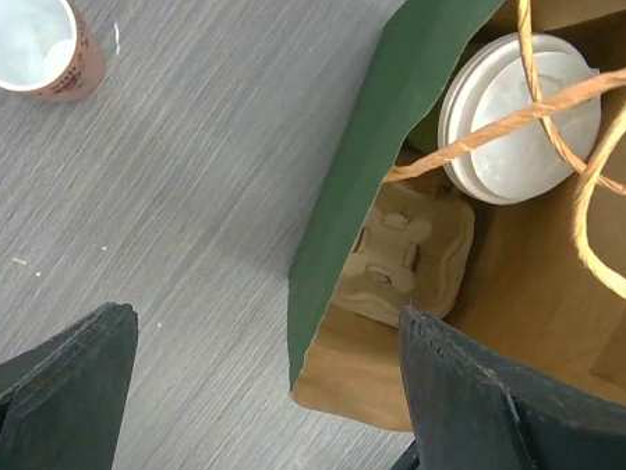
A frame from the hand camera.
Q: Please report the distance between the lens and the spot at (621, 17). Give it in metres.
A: 0.283 metres.
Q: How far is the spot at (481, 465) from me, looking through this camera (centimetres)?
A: 9.1 centimetres.
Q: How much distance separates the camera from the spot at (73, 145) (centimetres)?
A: 40.8 centimetres.
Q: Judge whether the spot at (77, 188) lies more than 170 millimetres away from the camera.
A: Yes.
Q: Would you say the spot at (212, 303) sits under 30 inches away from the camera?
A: Yes.
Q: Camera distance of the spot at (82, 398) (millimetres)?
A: 104 millimetres.
